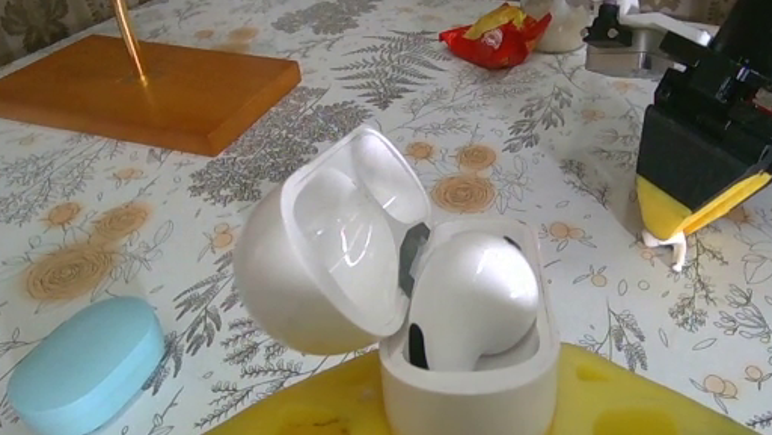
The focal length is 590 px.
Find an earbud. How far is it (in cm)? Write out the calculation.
Position in the image: (475, 302)
Edges: (412, 302), (537, 302)
Size in pixels = 537 - 412 = 125 px
True size ≈ 1.5 cm
Distance from the camera = focal length × true size / size in pixels = 590 × 1.5 / 125 = 7.1 cm
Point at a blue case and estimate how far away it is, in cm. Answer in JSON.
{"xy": [76, 381], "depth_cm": 22.7}
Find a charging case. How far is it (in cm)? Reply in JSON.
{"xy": [333, 248], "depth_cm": 6.7}
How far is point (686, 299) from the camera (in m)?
0.294
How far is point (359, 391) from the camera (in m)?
0.074
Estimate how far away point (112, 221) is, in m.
0.345
